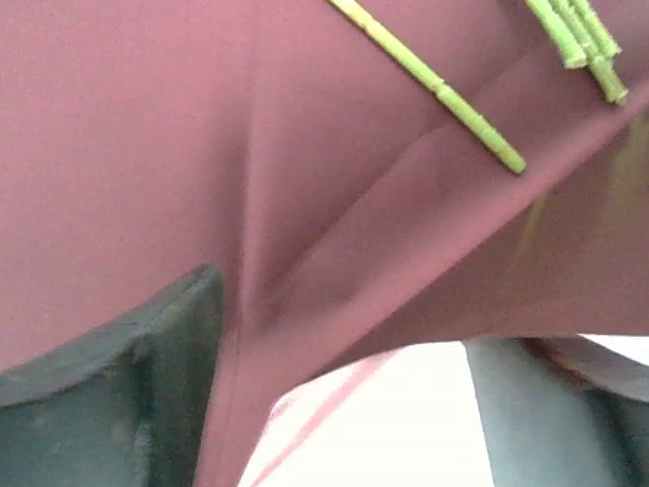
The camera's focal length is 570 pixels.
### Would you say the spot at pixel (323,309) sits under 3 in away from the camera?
No

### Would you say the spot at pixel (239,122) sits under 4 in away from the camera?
No

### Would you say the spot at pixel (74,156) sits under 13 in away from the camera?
Yes

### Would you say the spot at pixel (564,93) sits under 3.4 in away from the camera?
No

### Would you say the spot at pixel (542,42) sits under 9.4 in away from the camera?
Yes

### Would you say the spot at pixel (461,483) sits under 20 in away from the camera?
Yes

